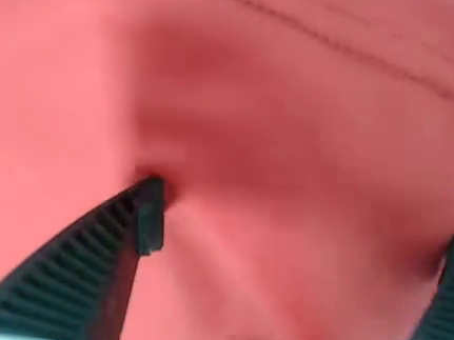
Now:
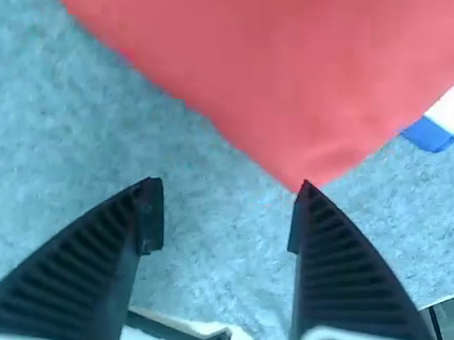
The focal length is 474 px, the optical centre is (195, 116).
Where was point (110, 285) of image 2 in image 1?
on the gripper
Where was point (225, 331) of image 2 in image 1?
out of view
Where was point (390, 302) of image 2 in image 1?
on the gripper
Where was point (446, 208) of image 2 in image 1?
out of view
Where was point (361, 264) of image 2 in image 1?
on the gripper
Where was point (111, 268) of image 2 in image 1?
on the gripper
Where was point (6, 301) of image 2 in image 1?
on the gripper
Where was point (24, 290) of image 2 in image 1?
on the gripper
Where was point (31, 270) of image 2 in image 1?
on the gripper
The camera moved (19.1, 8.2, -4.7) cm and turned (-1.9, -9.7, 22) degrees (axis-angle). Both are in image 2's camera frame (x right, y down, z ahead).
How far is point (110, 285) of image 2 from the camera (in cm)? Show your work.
In image 1: it moves with the camera, so can't triangulate
Estimated depth: about 9.4 cm
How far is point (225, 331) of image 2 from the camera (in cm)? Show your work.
In image 1: out of view, so can't triangulate
Estimated depth: about 27.2 cm
